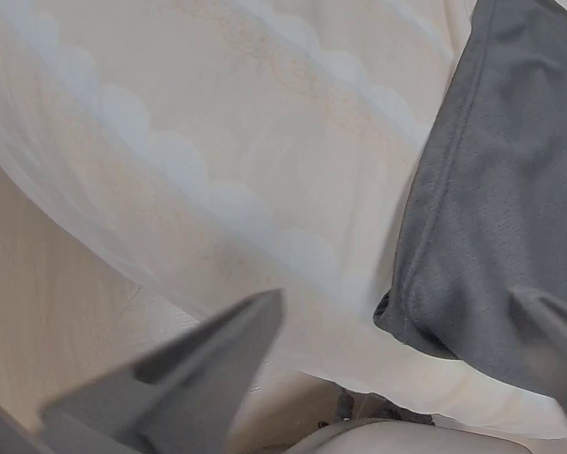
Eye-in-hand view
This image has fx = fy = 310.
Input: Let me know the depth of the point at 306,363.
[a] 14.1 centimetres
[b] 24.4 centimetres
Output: [a]
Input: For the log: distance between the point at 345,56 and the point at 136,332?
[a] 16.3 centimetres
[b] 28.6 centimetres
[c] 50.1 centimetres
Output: [c]
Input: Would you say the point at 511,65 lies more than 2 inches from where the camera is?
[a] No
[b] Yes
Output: [b]
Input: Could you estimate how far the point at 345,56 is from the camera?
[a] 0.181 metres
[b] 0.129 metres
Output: [b]
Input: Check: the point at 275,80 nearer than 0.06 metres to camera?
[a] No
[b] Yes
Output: [a]
